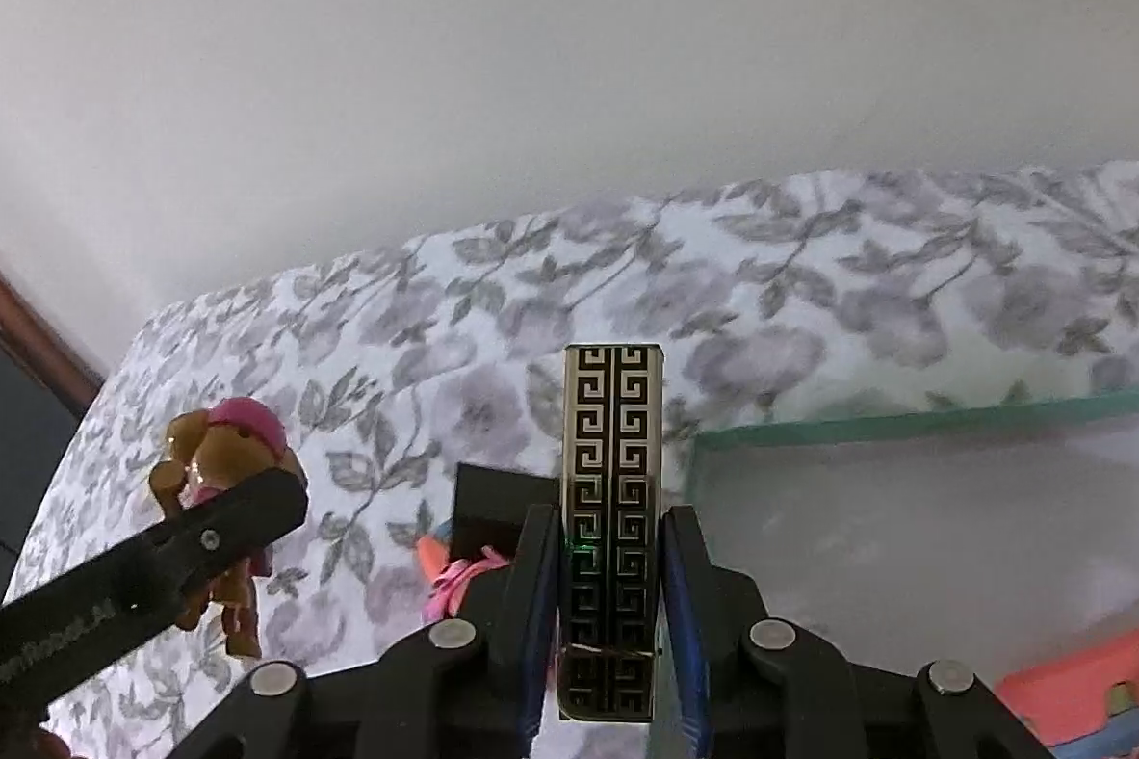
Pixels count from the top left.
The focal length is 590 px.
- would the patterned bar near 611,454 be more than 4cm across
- No
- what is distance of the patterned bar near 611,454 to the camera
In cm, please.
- 11.9cm
